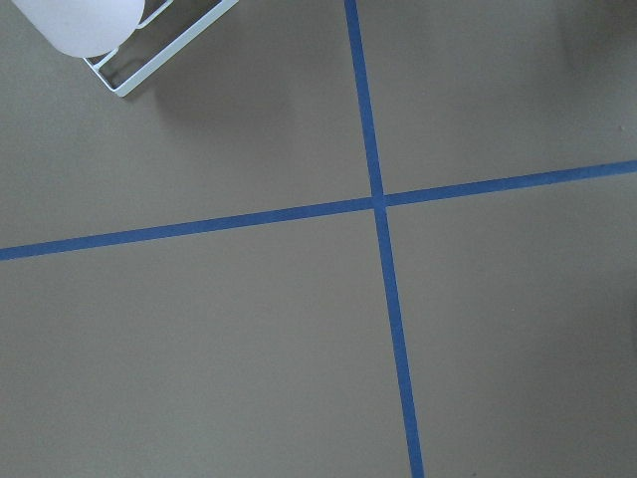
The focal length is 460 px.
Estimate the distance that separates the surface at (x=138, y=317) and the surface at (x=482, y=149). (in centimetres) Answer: 31.7
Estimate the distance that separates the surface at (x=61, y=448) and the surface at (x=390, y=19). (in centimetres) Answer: 45.4
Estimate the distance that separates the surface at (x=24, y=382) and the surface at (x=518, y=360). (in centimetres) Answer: 41.0
